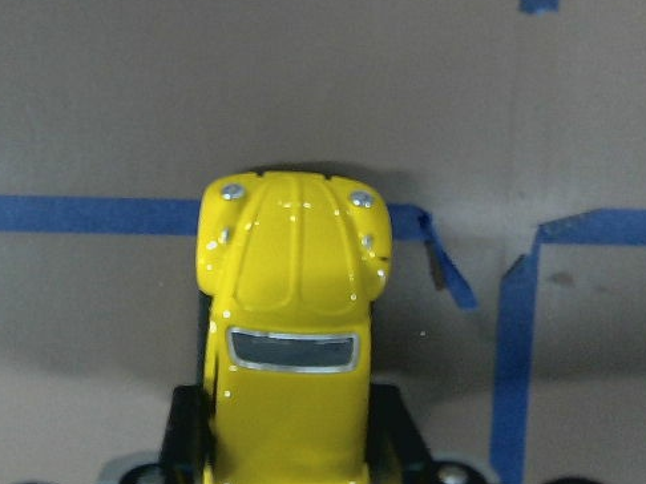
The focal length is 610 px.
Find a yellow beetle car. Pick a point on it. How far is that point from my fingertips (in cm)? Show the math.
Where the fingertips would meet: pixel (290, 416), depth ≈ 16.0 cm
Yellow beetle car: pixel (294, 245), depth ≈ 14.3 cm
Ahead = object depth − fingertip depth = 14.3 − 16.0 = -1.7 cm
Right of the fingertips ≈ 0.0 cm
Down from the fingertips ≈ -4.6 cm
Total distance = √(ahead² + right² + down²) = √((-1.7)² + 0.0² + (-4.6)²) = 4.9 cm
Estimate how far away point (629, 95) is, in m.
0.167
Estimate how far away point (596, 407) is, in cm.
17.7
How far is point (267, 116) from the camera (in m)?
0.169
